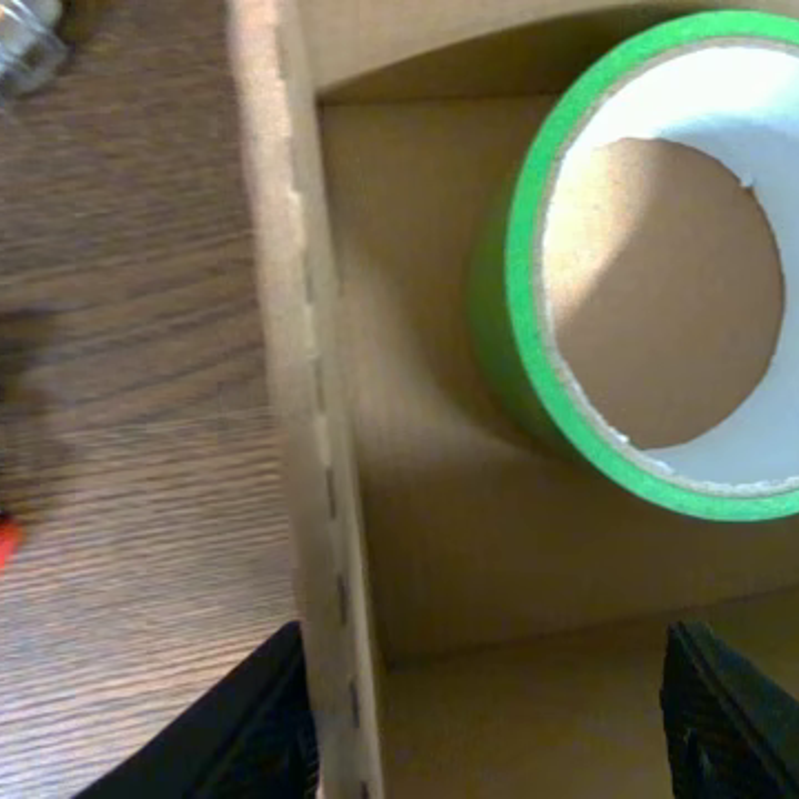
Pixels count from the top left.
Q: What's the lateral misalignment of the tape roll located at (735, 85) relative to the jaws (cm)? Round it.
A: 5 cm to the right
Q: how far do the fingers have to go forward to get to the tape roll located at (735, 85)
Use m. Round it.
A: around 0.08 m
